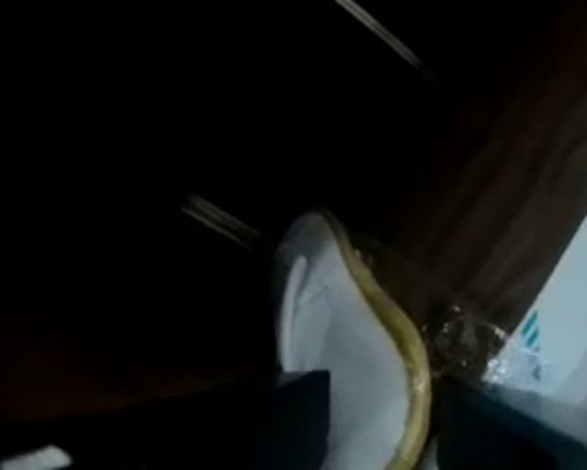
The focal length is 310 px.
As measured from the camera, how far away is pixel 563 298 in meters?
0.07

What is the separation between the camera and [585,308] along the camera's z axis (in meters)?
0.07

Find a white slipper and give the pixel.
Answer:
[343, 370]

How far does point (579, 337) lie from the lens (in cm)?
6.6

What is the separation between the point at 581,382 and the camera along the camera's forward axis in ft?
0.21

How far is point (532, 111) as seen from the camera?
12.2 centimetres

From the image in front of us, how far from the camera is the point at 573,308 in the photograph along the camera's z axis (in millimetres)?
67

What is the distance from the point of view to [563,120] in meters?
0.10

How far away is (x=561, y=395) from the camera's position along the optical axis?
2.66 inches
